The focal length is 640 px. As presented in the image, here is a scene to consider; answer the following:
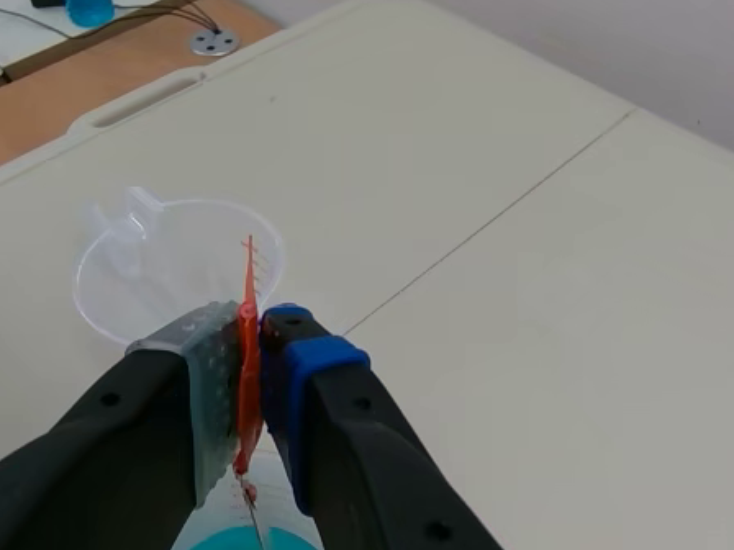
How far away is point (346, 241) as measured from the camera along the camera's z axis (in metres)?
0.418

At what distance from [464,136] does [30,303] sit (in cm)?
32.3

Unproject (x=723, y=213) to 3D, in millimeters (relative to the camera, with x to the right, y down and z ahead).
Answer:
(238, -41, 450)

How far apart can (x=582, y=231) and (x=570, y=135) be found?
0.330 feet

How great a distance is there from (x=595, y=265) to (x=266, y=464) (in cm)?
24.1

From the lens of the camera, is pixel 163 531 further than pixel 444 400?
No

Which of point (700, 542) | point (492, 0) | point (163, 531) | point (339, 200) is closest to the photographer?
point (163, 531)

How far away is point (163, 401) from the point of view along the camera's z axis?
90 millimetres

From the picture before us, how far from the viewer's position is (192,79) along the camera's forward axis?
21.26 inches

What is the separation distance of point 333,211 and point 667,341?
0.717 ft

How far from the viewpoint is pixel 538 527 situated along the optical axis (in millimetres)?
305

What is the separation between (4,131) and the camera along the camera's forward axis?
812 mm

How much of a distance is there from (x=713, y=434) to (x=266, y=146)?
0.338 m

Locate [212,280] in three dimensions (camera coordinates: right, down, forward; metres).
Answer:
(-0.082, 0.003, 0.333)

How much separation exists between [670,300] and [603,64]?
0.359 meters

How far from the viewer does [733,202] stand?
457mm

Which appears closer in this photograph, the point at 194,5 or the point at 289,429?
the point at 289,429

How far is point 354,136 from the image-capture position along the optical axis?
48.5cm

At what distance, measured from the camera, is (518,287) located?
0.401m

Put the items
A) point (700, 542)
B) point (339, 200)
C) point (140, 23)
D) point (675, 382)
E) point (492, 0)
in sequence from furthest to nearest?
point (140, 23) → point (492, 0) → point (339, 200) → point (675, 382) → point (700, 542)

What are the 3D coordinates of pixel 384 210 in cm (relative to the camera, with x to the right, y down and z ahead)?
(1.1, -4.3, 43.8)

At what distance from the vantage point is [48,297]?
1.228ft

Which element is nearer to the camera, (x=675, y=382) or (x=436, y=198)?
(x=675, y=382)
